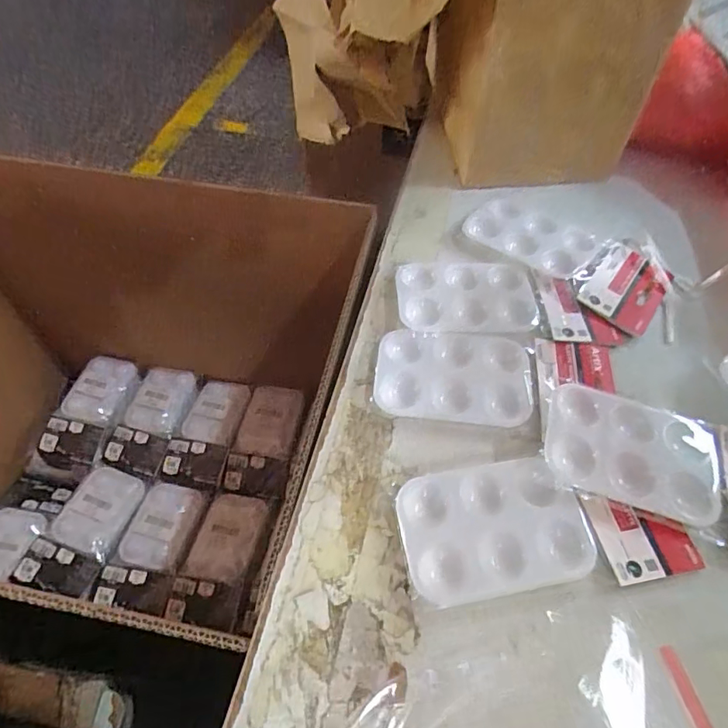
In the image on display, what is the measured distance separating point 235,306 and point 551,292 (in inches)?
21.04

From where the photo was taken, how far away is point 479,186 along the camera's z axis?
0.551m

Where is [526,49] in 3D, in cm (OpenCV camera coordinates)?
(14.0, -27.1, 43.4)

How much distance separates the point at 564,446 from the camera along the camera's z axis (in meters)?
0.355

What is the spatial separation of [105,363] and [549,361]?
0.781 metres

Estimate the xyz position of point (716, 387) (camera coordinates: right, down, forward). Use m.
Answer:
(0.282, 0.019, 0.397)

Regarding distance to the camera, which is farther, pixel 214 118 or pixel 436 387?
pixel 214 118

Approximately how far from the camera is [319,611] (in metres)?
0.315

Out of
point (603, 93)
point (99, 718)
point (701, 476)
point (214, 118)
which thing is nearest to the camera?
point (701, 476)

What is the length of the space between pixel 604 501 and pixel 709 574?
3.07 inches

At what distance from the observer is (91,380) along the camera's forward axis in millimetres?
867

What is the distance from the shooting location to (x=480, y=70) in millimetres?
451

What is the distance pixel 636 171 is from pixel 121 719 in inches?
28.34

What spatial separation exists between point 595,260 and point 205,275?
1.853ft

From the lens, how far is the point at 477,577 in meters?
0.317

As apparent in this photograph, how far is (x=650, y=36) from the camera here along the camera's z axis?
45.8 centimetres

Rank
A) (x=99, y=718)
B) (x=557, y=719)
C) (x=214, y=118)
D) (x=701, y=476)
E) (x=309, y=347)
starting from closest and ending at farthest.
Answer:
(x=557, y=719) < (x=701, y=476) < (x=99, y=718) < (x=309, y=347) < (x=214, y=118)

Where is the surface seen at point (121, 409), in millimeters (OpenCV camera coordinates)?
(-409, 77, 845)

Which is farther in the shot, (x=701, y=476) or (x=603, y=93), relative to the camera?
(x=603, y=93)

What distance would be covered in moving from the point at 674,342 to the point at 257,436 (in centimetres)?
59.8

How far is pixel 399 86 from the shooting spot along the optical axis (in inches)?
23.87

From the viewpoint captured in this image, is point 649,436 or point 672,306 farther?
point 672,306

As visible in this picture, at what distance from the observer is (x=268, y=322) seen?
848mm
